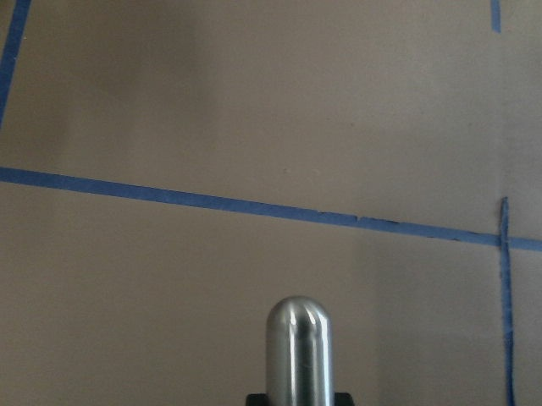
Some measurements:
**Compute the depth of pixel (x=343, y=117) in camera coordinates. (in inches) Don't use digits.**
thirteen inches

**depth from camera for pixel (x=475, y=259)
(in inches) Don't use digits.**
thirteen inches

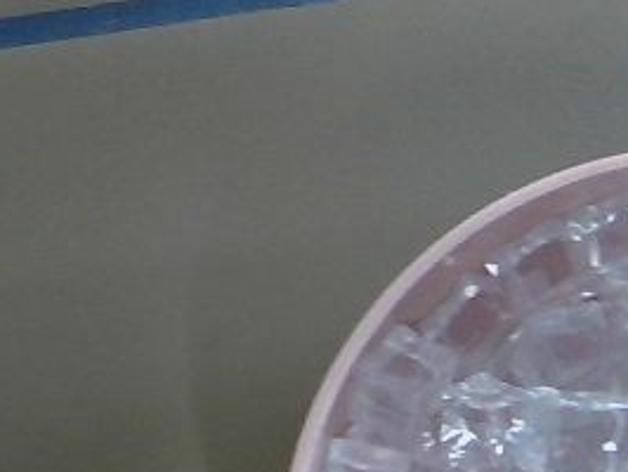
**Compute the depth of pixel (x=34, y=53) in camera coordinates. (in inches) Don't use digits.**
fourteen inches

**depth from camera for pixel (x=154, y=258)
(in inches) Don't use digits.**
fourteen inches

